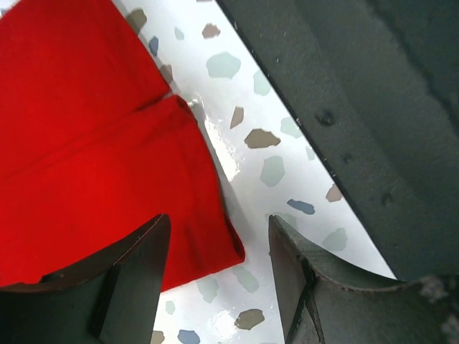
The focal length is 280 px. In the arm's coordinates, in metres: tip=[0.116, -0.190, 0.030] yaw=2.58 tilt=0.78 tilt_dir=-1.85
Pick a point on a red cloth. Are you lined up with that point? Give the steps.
Red cloth: pixel (102, 155)
Where the gripper would land if lowered vertically: (231, 209)
Gap right in the picture ≈ -0.089 m
Gap up in the picture ≈ 0.033 m
Picture right, in the arm's axes = (cos(yaw), sin(yaw)) = (cos(2.58), sin(2.58)) = (-0.846, 0.533)
Picture up, in the arm's axes = (-sin(yaw), cos(yaw)) = (-0.533, -0.846)
Move = gap right × picture right + gap up × picture up = -0.089 × (-0.846, 0.533) + 0.033 × (-0.533, -0.846) = (0.058, -0.075) m
Goal = tip + move = (0.116, -0.190) + (0.058, -0.075) = (0.174, -0.265) m
Length of the move = √(0.058² + (-0.075)²) = 0.095 m
Lined up (within 0.02 m)? 0.095 ≥ 0.02, so no
